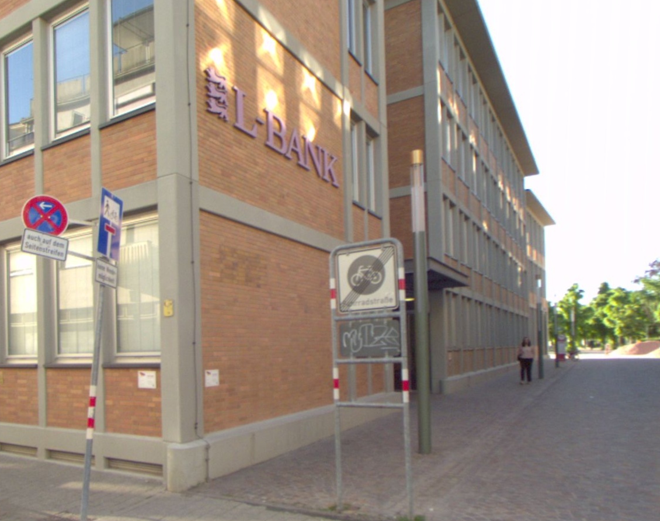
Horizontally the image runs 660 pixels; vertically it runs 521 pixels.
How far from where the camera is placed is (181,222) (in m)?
6.23

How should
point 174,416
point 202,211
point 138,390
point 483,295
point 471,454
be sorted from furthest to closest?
point 483,295 > point 471,454 > point 202,211 > point 138,390 > point 174,416

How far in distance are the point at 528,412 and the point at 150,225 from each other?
11062 millimetres

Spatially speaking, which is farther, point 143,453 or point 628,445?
point 628,445

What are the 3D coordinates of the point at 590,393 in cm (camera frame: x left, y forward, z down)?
(-776, 1788, 424)

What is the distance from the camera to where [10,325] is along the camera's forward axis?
25.2ft

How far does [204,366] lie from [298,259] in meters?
3.11

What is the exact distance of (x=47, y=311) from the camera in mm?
7162

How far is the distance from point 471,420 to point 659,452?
13.0 ft

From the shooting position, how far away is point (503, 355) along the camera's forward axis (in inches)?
1118

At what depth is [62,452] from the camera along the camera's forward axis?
21.5 feet

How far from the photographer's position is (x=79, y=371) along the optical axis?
22.4 feet

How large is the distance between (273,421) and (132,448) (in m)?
2.42

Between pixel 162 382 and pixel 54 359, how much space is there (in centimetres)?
226

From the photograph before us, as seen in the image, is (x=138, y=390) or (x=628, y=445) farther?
(x=628, y=445)

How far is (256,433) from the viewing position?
7409 millimetres

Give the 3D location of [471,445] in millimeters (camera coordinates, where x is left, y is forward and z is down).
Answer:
(-2316, 9339, 3188)

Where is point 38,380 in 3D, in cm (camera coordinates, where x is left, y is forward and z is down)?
(427, 694, 169)

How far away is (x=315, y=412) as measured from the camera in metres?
9.25

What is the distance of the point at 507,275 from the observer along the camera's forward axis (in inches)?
1249

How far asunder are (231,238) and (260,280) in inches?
36.4

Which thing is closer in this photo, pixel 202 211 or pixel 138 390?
pixel 138 390

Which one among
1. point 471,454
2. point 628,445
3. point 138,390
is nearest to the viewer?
point 138,390
